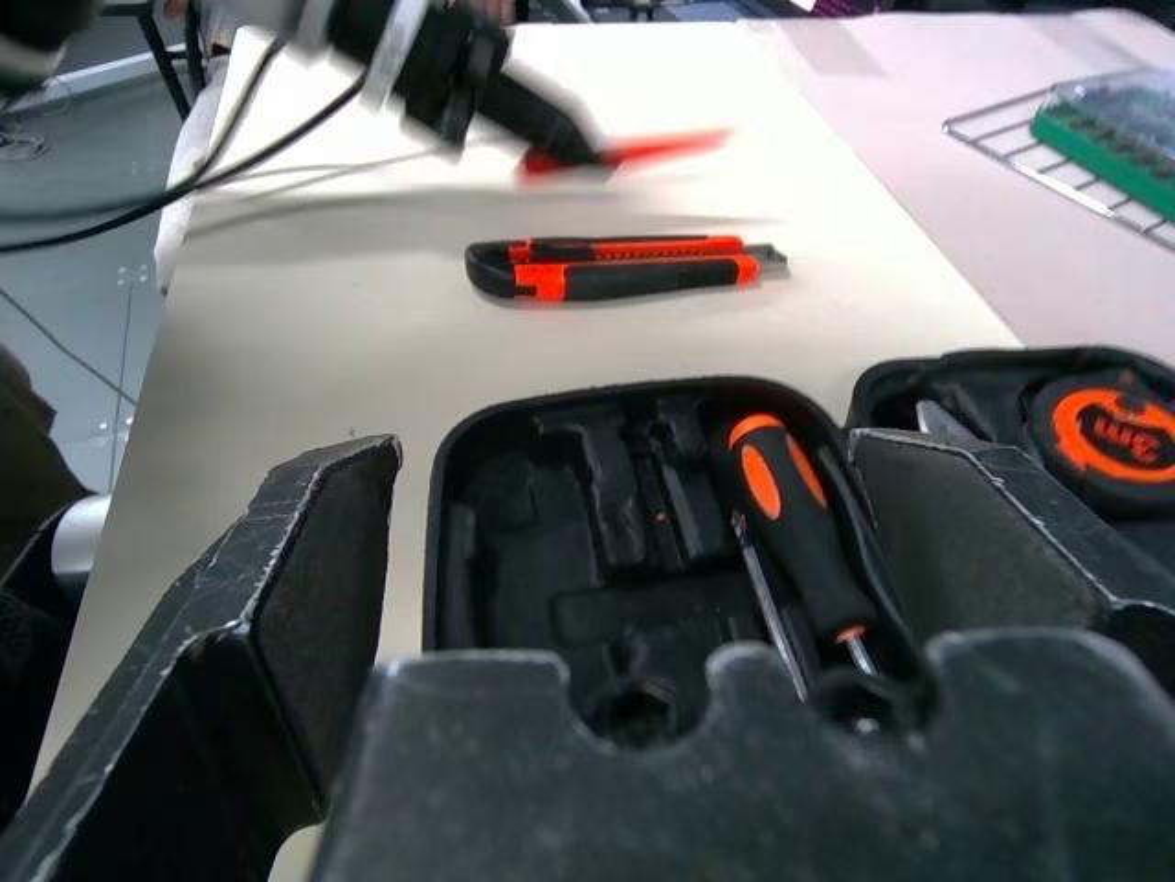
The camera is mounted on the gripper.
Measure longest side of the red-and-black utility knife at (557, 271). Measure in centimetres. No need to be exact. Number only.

15

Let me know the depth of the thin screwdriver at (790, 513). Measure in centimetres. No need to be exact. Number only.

23

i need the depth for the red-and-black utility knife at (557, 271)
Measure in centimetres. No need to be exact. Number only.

33

